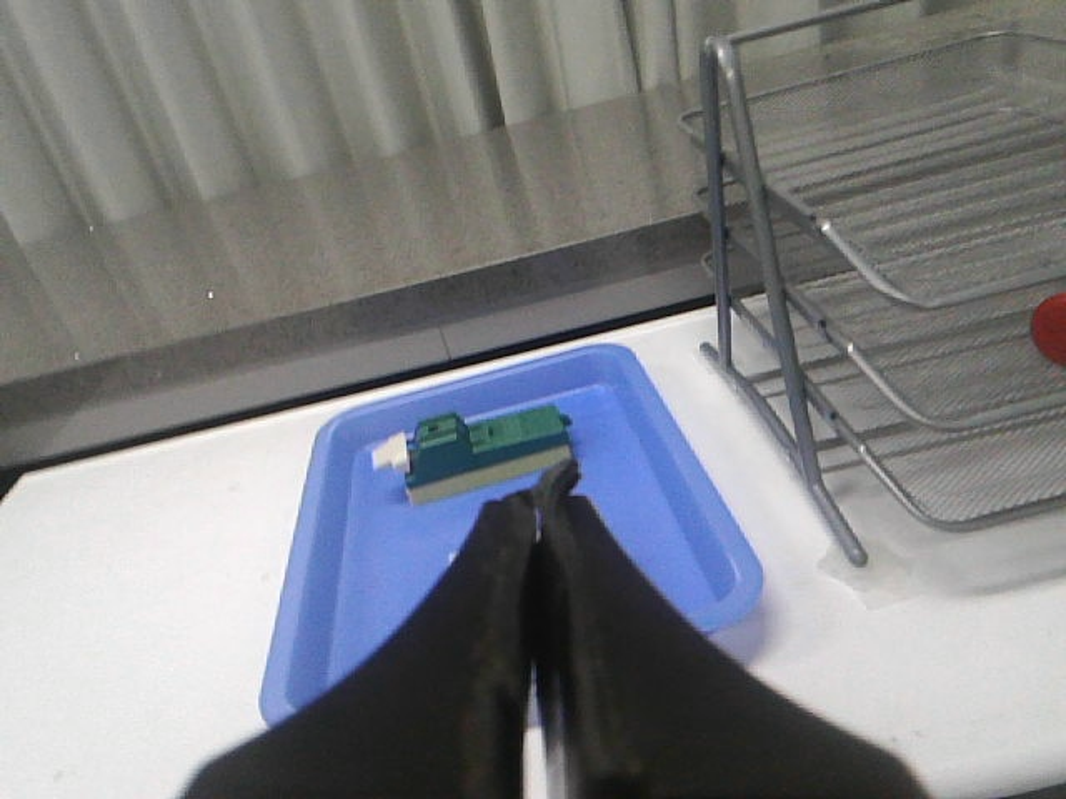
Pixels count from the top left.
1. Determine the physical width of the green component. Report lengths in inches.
1.8 inches
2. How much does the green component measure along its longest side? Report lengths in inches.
4.4 inches
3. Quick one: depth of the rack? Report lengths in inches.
18.5 inches
